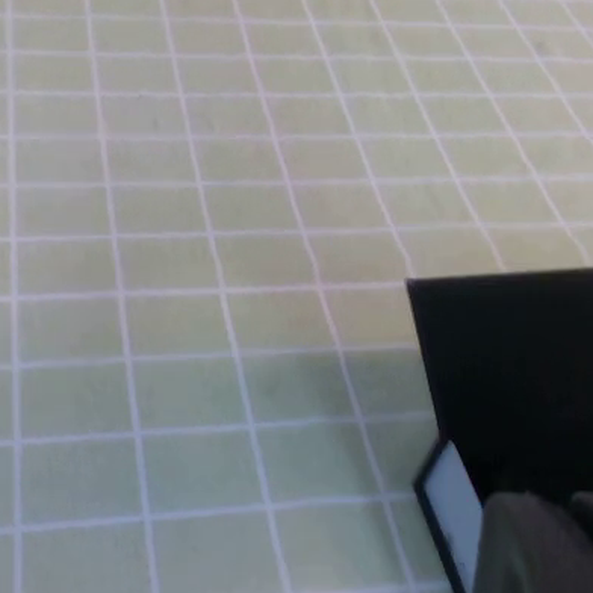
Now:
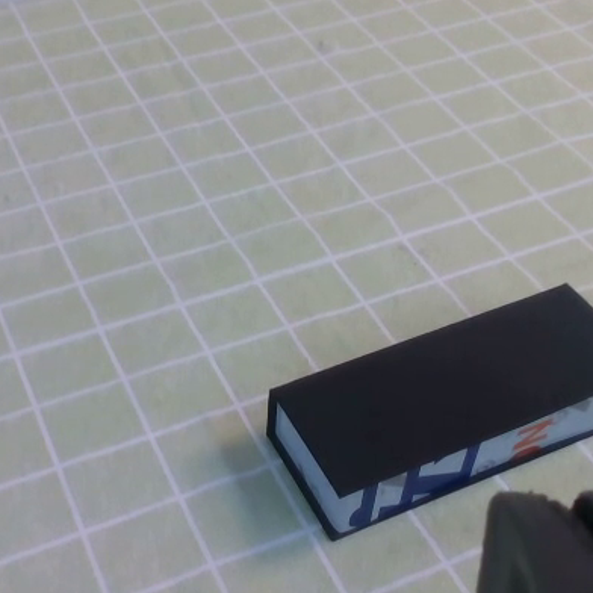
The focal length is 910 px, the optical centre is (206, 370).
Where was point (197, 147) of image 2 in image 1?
[376, 120]
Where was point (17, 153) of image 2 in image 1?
[174, 78]
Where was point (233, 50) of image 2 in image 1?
[439, 27]
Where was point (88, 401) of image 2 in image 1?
[188, 369]
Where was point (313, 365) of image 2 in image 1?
hidden
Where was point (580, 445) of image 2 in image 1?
out of view
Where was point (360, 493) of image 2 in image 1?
hidden
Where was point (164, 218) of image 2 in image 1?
[321, 187]
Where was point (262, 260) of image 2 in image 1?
[424, 263]
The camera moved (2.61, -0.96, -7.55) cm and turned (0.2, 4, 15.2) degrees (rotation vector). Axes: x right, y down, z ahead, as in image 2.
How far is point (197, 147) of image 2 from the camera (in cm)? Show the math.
Match in image 1: (376, 120)
Lens distortion: small
Corrected for the turn = (376, 120) rotated by (-0.2, -4, -15.2) degrees = (241, 98)
Shift in y = 98 − 147 = -49 px
Pixels from centre = 98 − 370 = -272 px
Depth = (focal length × move down − pixels from centre × move ahead) / shift = (910 × (-0.96) − (-272) × (-7.55)) / (-49) = (-873.6 − 2053.6) / (-49) = -2927.2 / (-49) = 59.7 cm
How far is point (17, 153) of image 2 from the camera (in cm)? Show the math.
Match in image 1: (174, 78)
Lens distortion: small
Corrected for the turn = (174, 78) rotated by (-0.2, -4, -15.2) degrees = (35, 106)
Shift in y = 106 − 153 = -47 px
Pixels from centre = 106 − 370 = -264 px
Depth = (focal length × move down − pixels from centre × move ahead) / shift = (910 × (-0.96) − (-264) × (-7.55)) / (-47) = (-873.6 − 1993.2) / (-47) = -2866.8 / (-47) = 61.0 cm
